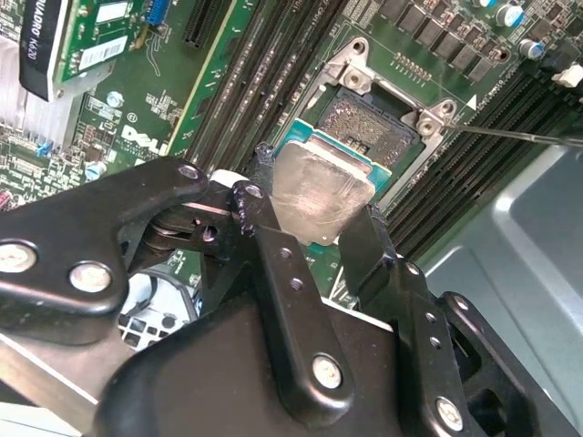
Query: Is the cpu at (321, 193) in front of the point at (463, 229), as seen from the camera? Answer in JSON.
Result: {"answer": true}
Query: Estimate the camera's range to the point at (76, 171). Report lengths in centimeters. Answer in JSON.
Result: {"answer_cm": 20.8}
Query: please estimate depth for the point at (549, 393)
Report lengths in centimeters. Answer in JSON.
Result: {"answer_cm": 14.6}
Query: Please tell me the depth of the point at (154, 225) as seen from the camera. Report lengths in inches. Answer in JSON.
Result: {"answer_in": 3.8}
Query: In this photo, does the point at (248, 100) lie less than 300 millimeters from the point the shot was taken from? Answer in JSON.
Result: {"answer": true}
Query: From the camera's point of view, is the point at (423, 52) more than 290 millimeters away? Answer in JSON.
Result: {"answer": false}
